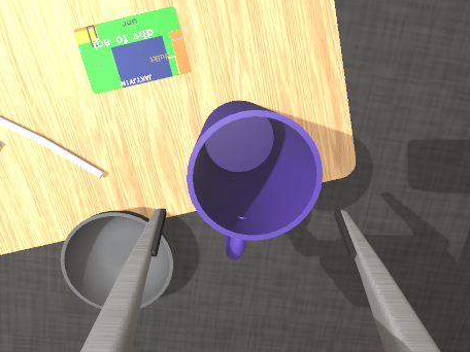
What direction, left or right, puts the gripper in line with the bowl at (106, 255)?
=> left
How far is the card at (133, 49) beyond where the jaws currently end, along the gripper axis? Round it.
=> approx. 14 cm
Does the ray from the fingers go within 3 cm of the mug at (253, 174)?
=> no
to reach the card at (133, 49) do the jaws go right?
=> no
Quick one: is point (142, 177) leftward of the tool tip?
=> yes
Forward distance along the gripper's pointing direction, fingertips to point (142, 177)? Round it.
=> approx. 8 cm
